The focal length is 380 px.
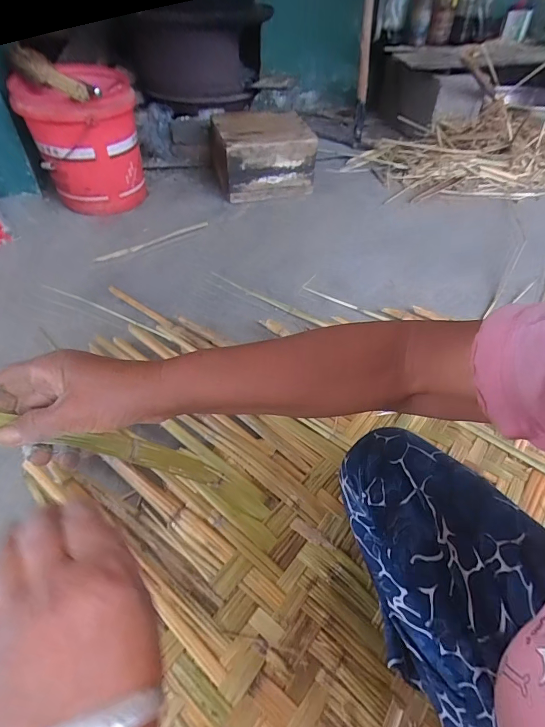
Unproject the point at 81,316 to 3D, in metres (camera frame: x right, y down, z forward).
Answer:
(-0.399, -0.095, 0.820)

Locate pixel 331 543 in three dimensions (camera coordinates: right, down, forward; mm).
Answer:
(76, 232, 472)

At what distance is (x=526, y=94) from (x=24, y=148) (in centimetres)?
196.9

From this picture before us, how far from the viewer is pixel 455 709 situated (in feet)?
1.073

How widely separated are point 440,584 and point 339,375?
0.223 metres

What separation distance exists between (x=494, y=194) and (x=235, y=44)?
0.945 meters

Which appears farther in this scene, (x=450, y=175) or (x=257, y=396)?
(x=450, y=175)

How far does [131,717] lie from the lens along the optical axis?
169 mm

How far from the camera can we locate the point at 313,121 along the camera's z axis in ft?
5.645

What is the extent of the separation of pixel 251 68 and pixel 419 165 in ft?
2.108

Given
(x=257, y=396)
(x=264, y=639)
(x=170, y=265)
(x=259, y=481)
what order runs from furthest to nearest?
(x=170, y=265) → (x=259, y=481) → (x=264, y=639) → (x=257, y=396)

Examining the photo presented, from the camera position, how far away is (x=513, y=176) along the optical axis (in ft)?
4.398

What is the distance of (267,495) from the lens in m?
0.514

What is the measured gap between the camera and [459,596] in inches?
12.87

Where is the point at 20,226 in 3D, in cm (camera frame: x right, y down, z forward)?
(-65.0, -35.0, 103.2)

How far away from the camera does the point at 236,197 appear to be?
1130 mm

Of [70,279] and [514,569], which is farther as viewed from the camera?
[70,279]

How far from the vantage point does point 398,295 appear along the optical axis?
864 mm

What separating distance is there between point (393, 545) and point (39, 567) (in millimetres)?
309

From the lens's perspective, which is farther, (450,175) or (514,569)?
(450,175)

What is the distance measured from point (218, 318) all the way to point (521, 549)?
652 millimetres

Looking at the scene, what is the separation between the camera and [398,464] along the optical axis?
0.413m

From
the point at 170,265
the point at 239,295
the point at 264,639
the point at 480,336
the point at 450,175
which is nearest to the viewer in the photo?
the point at 480,336
